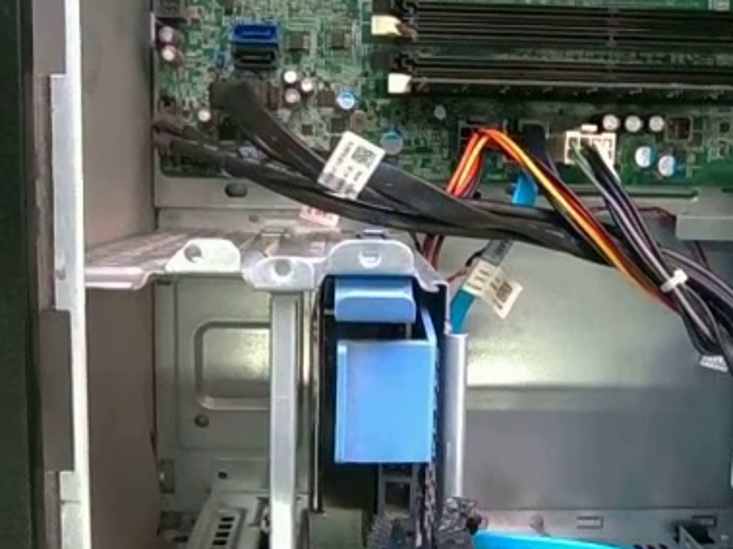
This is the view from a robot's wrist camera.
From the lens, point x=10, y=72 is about 13.5 centimeters away.
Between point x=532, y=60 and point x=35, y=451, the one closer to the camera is point x=35, y=451.
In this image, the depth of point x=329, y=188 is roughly 23.2 centimeters.
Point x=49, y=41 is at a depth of 13.9 centimeters.
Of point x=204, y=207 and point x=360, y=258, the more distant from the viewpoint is point x=204, y=207.
